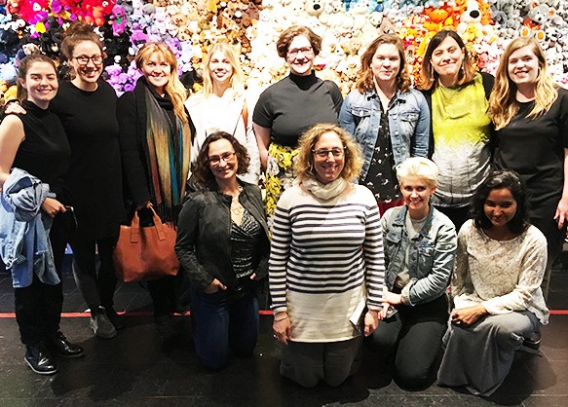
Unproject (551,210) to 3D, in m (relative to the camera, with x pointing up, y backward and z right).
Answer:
(-0.04, -2.95, 1.43)

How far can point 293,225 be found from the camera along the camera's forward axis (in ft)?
8.24

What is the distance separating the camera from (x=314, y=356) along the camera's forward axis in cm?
262

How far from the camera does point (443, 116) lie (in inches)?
120

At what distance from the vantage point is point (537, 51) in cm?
283

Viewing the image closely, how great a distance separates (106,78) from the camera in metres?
4.26

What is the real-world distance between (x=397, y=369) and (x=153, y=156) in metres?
1.73

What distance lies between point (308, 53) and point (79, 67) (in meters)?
1.21

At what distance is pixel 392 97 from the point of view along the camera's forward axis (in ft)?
9.95

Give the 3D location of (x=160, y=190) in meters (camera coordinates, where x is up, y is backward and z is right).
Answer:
(0.08, -3.16, -0.71)

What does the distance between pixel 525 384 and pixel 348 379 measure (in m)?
0.88

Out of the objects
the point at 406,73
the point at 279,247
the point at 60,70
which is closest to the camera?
the point at 279,247

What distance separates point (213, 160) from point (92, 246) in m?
0.99

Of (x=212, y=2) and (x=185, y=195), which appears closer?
(x=185, y=195)

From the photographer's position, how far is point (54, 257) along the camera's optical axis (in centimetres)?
282

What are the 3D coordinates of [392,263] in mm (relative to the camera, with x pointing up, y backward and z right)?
(-303, -2795, 548)

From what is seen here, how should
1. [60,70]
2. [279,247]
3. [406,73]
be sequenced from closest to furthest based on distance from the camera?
1. [279,247]
2. [406,73]
3. [60,70]

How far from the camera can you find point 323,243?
2484 millimetres

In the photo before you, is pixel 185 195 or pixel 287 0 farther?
pixel 287 0

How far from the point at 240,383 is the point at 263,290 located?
47.0 inches

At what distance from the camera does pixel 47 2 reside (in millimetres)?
4295

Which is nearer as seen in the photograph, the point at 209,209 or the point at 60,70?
the point at 209,209

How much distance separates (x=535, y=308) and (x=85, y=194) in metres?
2.37
